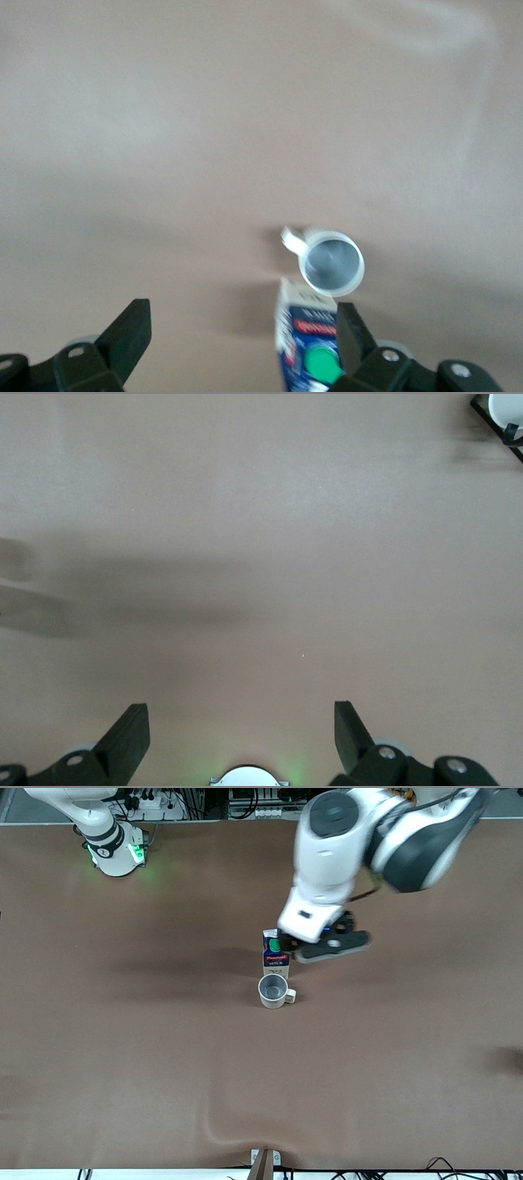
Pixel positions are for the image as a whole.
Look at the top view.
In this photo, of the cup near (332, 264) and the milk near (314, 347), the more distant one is the cup.
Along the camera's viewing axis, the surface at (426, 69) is 497 millimeters out.
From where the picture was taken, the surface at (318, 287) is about 435 millimeters away.
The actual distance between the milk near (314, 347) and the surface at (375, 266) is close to 209 millimeters.
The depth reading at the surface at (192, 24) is 501 millimeters.
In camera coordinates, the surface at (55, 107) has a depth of 515 millimeters.
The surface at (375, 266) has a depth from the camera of 517 millimeters.
